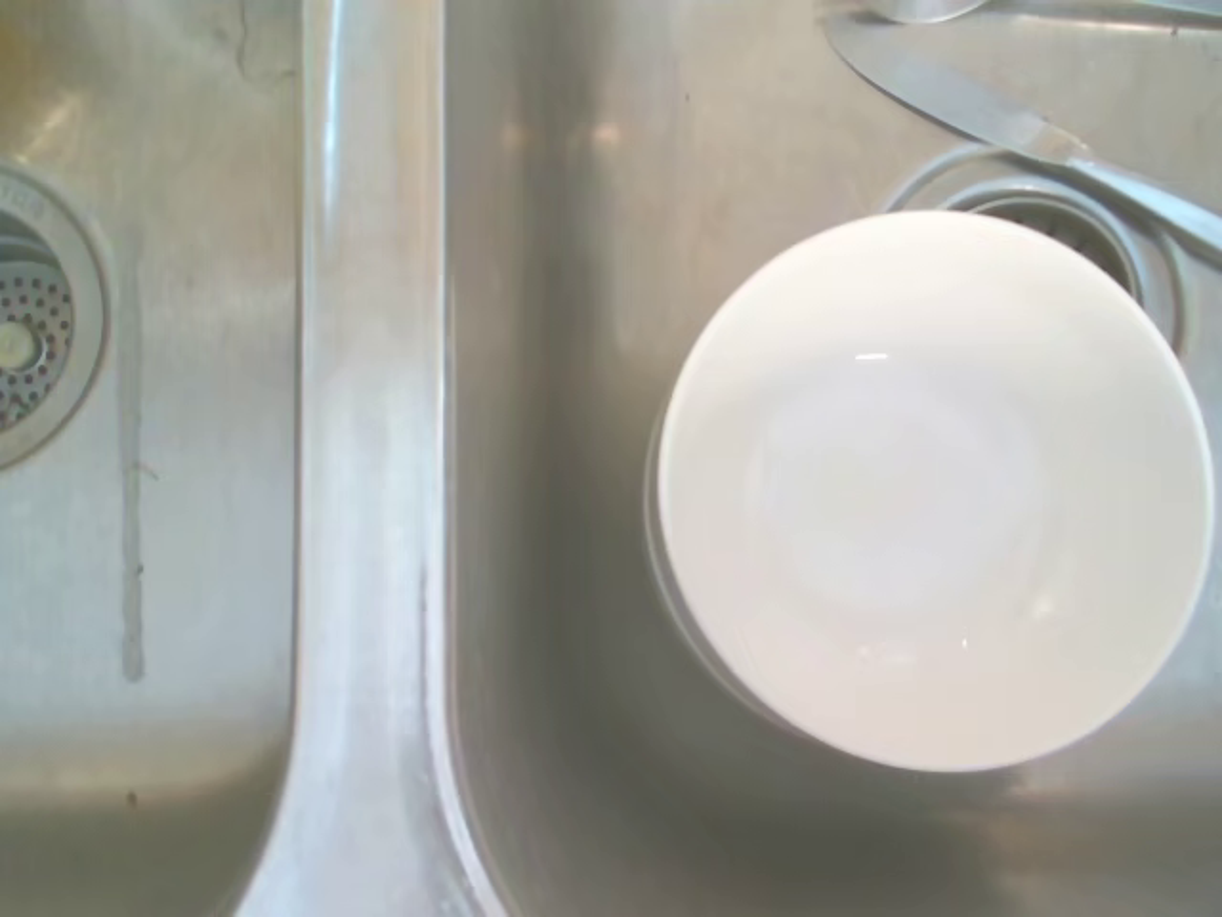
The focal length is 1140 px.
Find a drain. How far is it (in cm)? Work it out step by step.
Location: (52, 314)
Opposite edges: (52, 195), (52, 432)
Span in the image = 432 − 195 = 237 px
Real span ≈ 8.3 cm
Distance = focal length × real span / span in the image = 1140 × 8.3 / 237 = 39.9 cm
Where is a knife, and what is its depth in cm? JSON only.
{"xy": [936, 90], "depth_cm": 41.0}
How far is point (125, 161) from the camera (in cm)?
40.7
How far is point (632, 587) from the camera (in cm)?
40.2
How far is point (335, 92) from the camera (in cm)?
22.4
